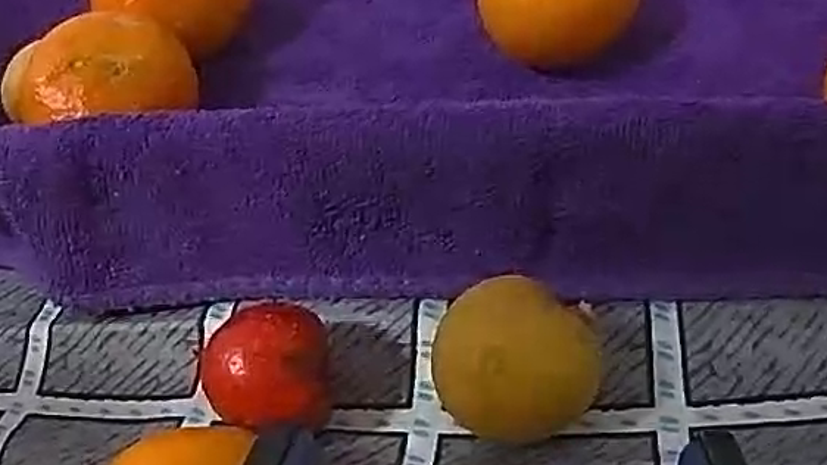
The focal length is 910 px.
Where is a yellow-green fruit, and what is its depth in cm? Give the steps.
Pixel: (515, 358)
Edges: (440, 318), (587, 410)
Size in pixels = √((587 − 440)² + (410 − 318)²) = 173 px
Real size ≈ 2.8 cm
Distance = focal length × real size / size in pixels = 910 × 2.8 / 173 = 14.7 cm
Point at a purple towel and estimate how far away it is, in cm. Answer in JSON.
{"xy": [483, 164], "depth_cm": 15.2}
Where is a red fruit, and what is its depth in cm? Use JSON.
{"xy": [265, 365], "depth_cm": 14.4}
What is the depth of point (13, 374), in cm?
17.0
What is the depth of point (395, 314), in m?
0.17
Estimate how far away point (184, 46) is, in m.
0.22
